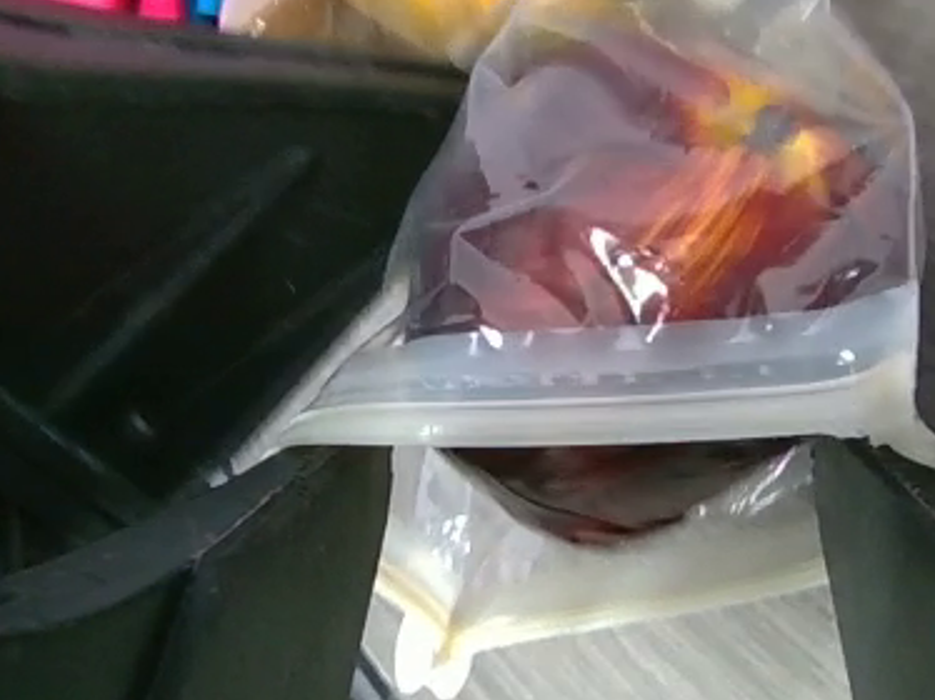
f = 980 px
(1) Fingertips: closer than 60 millimetres to the zip strip @ (611, 381)? Return JSON.
Solution: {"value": true}
